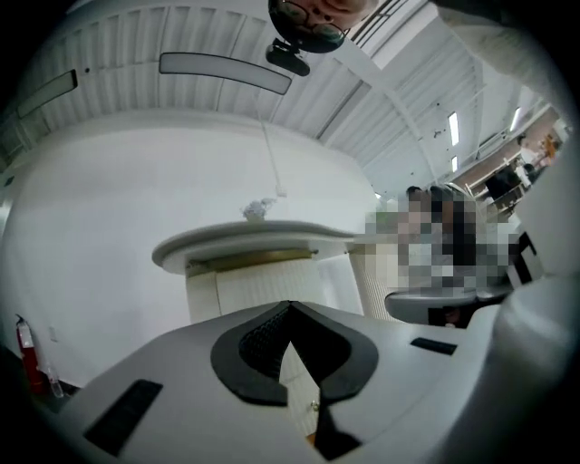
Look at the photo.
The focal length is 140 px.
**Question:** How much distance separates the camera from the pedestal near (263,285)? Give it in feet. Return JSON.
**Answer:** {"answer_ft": 0.8}

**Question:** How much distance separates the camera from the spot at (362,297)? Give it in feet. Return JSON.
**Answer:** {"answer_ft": 2.4}

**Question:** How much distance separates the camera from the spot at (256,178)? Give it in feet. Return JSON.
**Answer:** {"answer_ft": 3.5}

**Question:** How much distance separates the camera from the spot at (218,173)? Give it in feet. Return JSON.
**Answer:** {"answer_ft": 3.0}

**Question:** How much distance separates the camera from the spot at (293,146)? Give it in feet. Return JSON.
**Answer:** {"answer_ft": 5.3}

